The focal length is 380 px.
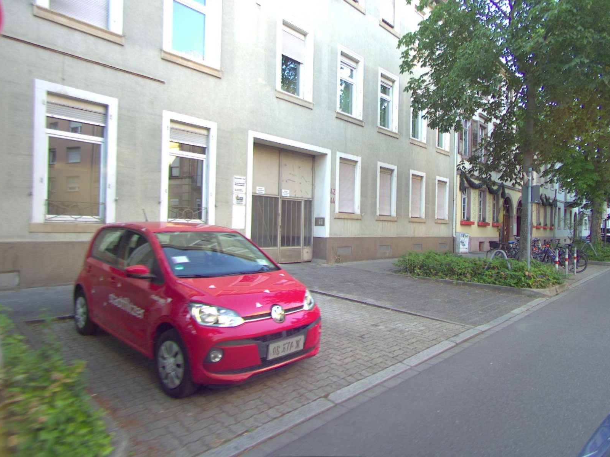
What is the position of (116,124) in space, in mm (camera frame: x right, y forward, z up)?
(-4088, 8361, 2174)

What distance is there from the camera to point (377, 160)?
49.0 feet

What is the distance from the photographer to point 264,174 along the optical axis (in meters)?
11.9

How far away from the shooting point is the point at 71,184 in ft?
26.1

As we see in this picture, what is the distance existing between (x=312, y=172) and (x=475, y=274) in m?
6.25

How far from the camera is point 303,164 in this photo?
13.0m

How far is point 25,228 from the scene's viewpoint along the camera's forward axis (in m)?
7.33

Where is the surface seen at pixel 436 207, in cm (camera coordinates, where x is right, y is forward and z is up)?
(653, 1846, 100)

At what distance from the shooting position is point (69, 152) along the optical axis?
1488 cm

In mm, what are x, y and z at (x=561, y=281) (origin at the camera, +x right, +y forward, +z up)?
(6732, 9669, -1341)

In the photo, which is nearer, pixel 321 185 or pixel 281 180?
pixel 281 180

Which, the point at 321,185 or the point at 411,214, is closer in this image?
the point at 321,185

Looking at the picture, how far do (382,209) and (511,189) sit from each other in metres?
15.6

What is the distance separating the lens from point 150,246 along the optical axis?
4.69 metres

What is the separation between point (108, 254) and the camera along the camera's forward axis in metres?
4.73

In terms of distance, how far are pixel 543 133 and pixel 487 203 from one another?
1139cm

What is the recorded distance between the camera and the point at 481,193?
2271cm

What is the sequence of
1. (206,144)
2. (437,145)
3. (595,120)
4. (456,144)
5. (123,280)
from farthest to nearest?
1. (456,144)
2. (437,145)
3. (595,120)
4. (206,144)
5. (123,280)

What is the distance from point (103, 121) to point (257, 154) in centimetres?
446

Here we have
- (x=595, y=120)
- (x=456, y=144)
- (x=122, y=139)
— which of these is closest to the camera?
(x=122, y=139)

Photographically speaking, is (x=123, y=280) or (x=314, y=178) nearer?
(x=123, y=280)

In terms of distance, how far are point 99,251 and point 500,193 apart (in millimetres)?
25511

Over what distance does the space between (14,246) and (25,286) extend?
742 millimetres
